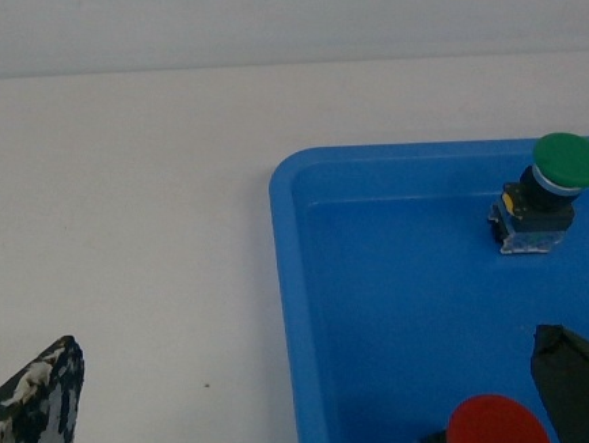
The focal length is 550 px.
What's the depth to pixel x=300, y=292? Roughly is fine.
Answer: Somewhere near 29 cm.
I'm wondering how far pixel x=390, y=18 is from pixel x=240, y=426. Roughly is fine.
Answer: About 36 cm apart.
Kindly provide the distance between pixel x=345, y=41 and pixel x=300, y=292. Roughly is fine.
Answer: Best guess: 27 cm.
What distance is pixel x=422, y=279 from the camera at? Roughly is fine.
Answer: Approximately 33 cm.
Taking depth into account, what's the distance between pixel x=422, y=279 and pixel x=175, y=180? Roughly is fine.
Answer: It's about 17 cm.
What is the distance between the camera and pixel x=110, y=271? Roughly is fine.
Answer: That's 32 cm.
